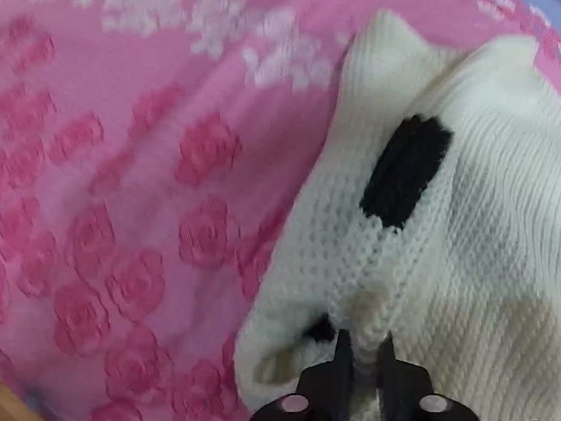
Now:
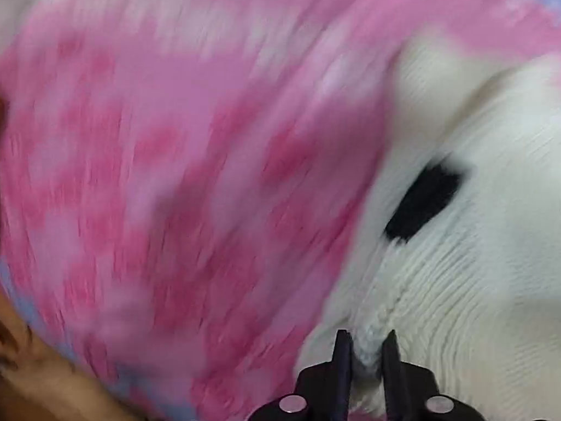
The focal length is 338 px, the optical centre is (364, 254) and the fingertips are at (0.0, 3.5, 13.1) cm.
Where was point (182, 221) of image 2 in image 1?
[87, 227]
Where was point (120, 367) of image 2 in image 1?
[25, 385]
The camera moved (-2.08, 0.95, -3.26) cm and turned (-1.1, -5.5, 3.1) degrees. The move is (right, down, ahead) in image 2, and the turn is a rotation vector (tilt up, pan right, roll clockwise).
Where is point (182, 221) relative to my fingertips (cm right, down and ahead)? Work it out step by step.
In image 1: (87, 227)
Lens distortion: too large to triangulate
Depth by eye ≈ 16.3 cm
Right of the camera ≈ -9.8 cm
Down from the camera ≈ -1.8 cm
Offset = (right, down, depth) - fingertips = (-9.8, -1.8, 16.3) - (0.0, 3.5, 13.1) = (-9.8, -5.3, 3.2) cm
Is that point where the fingertips would close? no
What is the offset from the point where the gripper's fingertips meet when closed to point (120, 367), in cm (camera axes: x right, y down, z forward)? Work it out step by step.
In image 1: (25, 385)
Lens distortion: too large to triangulate
Depth by eye ≈ 13.8 cm
Right of the camera ≈ -13.1 cm
Down from the camera ≈ 6.1 cm
Offset = (right, down, depth) - fingertips = (-13.1, 6.1, 13.8) - (0.0, 3.5, 13.1) = (-13.1, 2.6, 0.7) cm
Is that point where the fingertips would close? no
